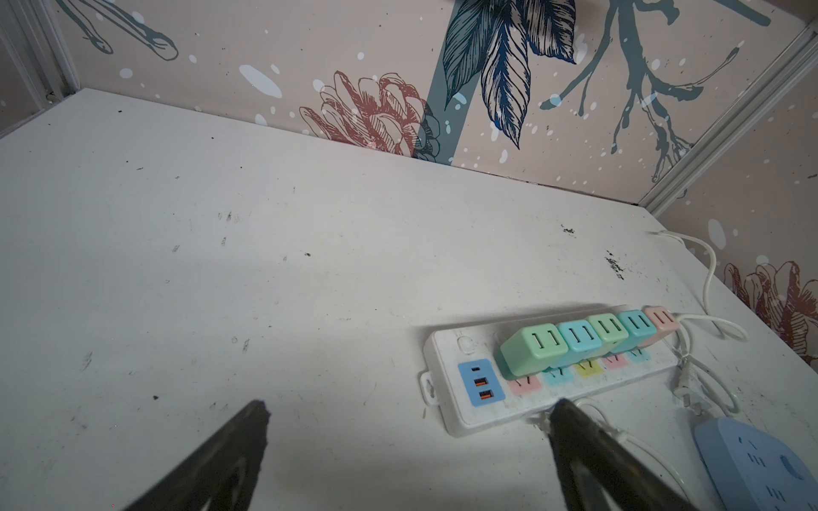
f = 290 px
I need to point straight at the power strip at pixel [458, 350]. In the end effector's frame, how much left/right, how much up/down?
Aligning the claw with the power strip at pixel [458, 350] in gripper coordinates takes 4.9 cm right and 10.4 cm down.
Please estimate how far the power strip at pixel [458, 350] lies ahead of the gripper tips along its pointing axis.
13.1 cm in the pointing direction.
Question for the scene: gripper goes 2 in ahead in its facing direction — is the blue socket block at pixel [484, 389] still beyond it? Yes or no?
Yes.
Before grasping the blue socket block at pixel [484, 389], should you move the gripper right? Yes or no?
Yes.
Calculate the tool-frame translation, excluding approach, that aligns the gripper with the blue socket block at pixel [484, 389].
The gripper should go 6.6 cm right and 11.8 cm down.
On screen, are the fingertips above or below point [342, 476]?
In the picture, the fingertips are above point [342, 476].
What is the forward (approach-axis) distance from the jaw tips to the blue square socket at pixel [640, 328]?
About 15.2 cm along the axis.
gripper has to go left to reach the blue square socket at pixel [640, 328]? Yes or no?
No.
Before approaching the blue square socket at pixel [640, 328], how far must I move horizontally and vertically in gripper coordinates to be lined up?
You'd move 22.9 cm right and 10.2 cm down.
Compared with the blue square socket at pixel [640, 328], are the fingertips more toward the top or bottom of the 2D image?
The fingertips are closer to the bottom edge than the blue square socket at pixel [640, 328].
